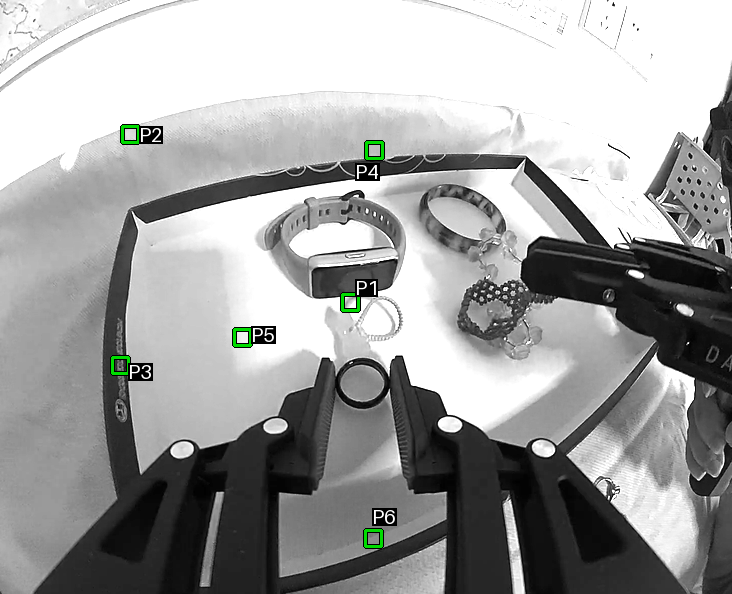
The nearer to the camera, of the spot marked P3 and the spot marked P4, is the spot marked P3.
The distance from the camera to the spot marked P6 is 95 mm.
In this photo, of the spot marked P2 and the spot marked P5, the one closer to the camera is the spot marked P5.
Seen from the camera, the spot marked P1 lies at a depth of 153 mm.
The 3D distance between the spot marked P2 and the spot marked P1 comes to 218 mm.
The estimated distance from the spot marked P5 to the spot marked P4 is 198 mm.
